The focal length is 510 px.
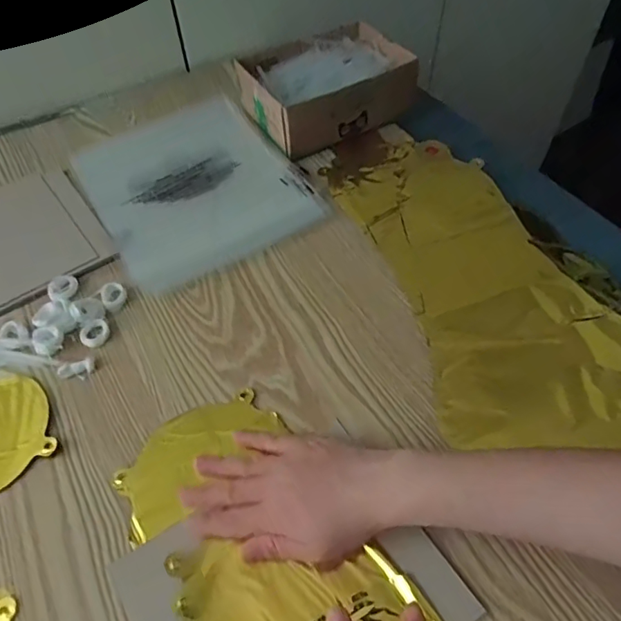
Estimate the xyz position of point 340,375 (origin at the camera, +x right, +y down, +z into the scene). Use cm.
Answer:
(2.6, 5.5, 44.1)

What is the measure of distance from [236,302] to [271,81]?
1.005 feet

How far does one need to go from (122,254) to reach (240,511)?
11.60 inches

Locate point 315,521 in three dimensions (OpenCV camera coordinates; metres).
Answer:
(0.003, 0.140, 0.342)

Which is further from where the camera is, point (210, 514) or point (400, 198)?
point (400, 198)

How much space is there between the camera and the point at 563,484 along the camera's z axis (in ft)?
1.043

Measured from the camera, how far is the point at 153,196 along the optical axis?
0.569 m

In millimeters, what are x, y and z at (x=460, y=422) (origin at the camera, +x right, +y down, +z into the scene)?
(120, 90, 411)

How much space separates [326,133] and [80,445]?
42.9 cm

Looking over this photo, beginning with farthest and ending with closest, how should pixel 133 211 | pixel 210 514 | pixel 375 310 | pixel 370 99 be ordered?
pixel 370 99 > pixel 133 211 > pixel 375 310 > pixel 210 514

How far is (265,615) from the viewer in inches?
13.09

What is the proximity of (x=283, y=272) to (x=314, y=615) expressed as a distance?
298 millimetres

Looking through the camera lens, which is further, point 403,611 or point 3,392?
point 3,392

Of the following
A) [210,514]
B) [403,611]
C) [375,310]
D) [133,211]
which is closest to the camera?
[403,611]

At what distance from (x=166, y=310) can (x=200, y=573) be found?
23.5cm

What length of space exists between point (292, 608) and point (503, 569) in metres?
0.144

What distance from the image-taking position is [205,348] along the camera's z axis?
461 mm

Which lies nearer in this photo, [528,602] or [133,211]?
[528,602]

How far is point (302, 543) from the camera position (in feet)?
1.112

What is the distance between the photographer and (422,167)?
23.70 inches

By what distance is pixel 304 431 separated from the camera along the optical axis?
41.1 centimetres

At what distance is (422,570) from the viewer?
1.139ft

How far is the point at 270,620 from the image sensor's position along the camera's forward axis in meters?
0.332
